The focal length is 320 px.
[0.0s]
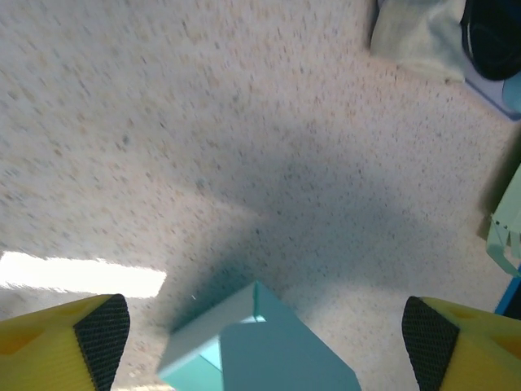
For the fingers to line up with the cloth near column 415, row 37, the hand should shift 117 millimeters right.
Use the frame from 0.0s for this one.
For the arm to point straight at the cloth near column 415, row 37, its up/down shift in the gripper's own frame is 71 millimeters up.
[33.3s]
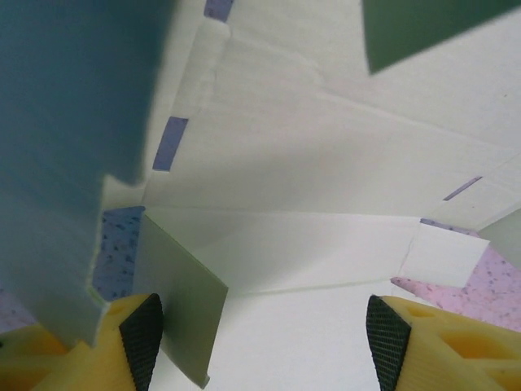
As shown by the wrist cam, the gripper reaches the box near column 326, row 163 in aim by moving up.
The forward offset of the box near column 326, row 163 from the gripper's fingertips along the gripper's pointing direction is 45 millimeters.
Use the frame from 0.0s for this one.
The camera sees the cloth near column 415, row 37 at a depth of 248 millimeters.
